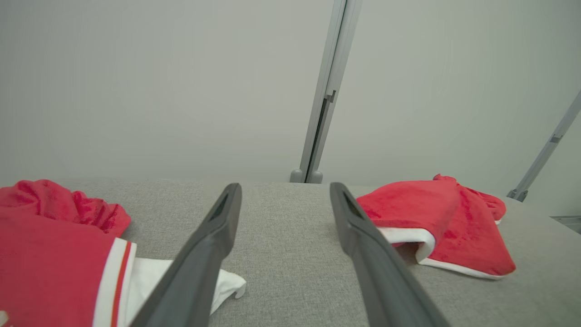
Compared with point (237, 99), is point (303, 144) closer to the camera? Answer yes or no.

no

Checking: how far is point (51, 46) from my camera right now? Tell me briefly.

The camera's distance to point (51, 46) comes out to 470 millimetres.

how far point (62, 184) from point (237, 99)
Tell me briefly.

The straight-line distance between point (62, 184) and point (237, 99) is 406 millimetres.

